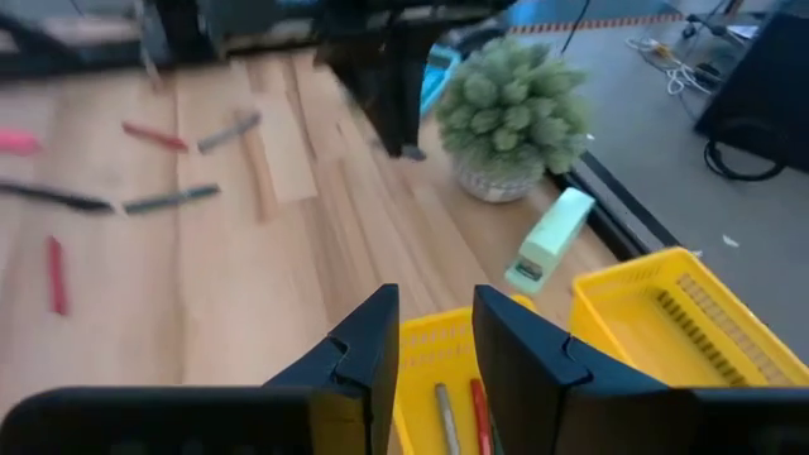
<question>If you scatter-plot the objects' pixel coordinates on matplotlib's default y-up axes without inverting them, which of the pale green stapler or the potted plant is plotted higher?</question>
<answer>The pale green stapler.</answer>
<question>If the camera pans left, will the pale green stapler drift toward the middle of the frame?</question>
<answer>No.</answer>
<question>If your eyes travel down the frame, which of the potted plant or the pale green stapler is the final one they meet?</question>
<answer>The pale green stapler.</answer>
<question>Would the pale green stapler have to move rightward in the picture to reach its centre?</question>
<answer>No.</answer>
